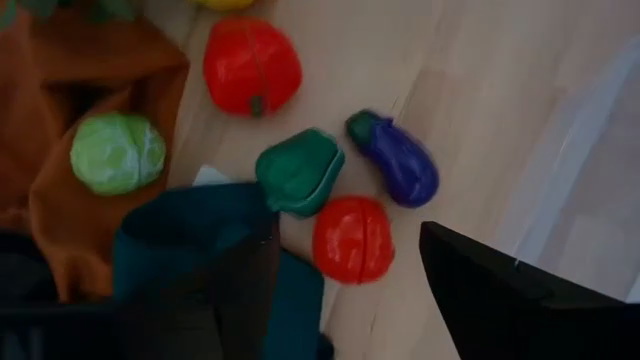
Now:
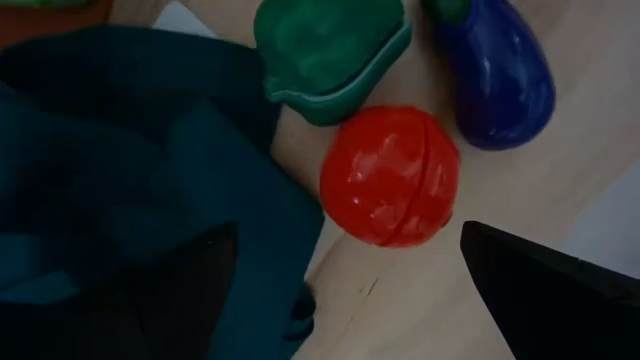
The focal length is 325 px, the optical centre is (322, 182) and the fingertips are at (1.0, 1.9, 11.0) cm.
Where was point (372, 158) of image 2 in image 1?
[337, 232]
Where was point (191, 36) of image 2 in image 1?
[217, 186]
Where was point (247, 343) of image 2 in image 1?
out of view
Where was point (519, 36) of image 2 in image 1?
[405, 145]
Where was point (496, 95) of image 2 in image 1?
[404, 178]
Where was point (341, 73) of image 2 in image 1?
[309, 186]
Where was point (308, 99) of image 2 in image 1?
[294, 206]
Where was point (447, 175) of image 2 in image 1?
[383, 231]
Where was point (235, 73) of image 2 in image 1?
[247, 198]
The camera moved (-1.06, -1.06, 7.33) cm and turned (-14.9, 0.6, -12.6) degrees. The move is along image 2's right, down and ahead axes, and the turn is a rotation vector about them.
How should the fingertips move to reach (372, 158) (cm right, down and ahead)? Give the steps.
In image 1: (337, 232)
Lens distortion: small
Corrected for the turn = (337, 232) rotated by (14.9, -0.6, 12.6) degrees = (332, 149)
Shift in x = 332 - 372 = -40 px
Pixels from centre = 332 - 322 = 10 px
Depth = (focal length × move right - pixels from centre × move ahead) / shift = (325 × (-1.06) - 10 × 7.33) / (-40) = (-344.5 - 73.3) / (-40) = -417.8 / (-40) = 10.4 cm
Right of the camera = (x - centre x) × depth / focal length = (372 - 322) × 10.4 / 325 = 1.6 cm
Down from the camera = (y - centre y) × depth / focal length = (158 - 182) × 10.4 / 325 = -0.8 cm
From the fingertips = (right, down, depth) - fingertips = (1.6, -0.8, 10.4) - (1.0, 1.9, 11.0) = (0.6, -2.7, -0.6) cm
Between the fingers? no
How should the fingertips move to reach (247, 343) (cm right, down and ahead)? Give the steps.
In image 1: out of view, so can't triangulate
Depth by eye ≈ 14.9 cm
Right of the camera = (x - centre x) × depth / focal length = (247 - 322) × 14.9 / 325 = -3.4 cm
Down from the camera = (y - centre y) × depth / focal length = (343 - 182) × 14.9 / 325 = 7.4 cm
From the fingertips = (right, down, depth) - fingertips = (-3.4, 7.4, 14.9) - (1.0, 1.9, 11.0) = (-4.4, 5.5, 3.9) cm
Between the fingers? no
